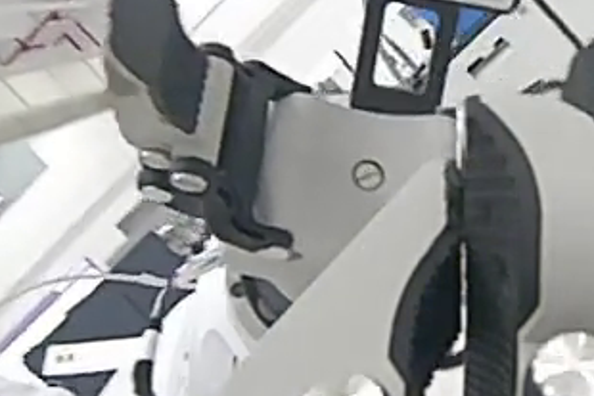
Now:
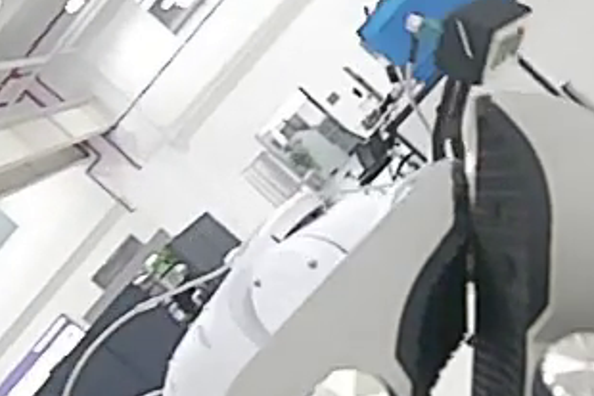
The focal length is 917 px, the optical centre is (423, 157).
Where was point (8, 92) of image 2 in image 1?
[47, 34]
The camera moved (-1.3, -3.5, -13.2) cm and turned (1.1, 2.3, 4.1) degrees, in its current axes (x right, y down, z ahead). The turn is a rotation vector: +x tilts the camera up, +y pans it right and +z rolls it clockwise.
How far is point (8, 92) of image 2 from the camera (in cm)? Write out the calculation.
In image 1: (47, 34)
Lens distortion: too large to triangulate
Estimated depth: about 649.5 cm
